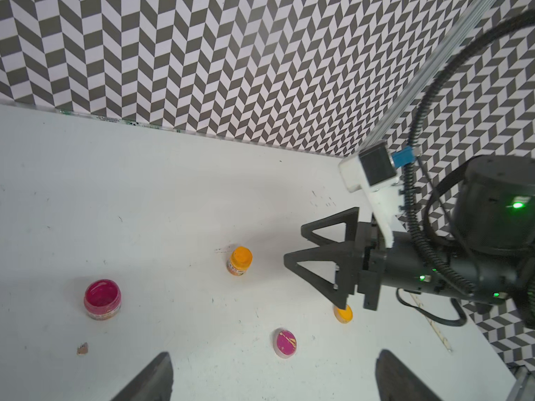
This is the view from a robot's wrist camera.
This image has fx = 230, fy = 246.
Operator: How far is it from the fingertips to the small paint jar located at <238, 262>? Answer in centimetres. Digits only.
Robot: 26.7
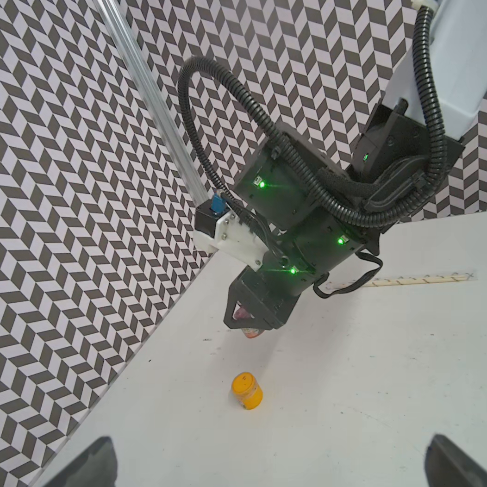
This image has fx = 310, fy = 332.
Operator: How far is it from the fingertips to the small yellow paint jar? Answer in centimetres. Digits only.
Robot: 32.4
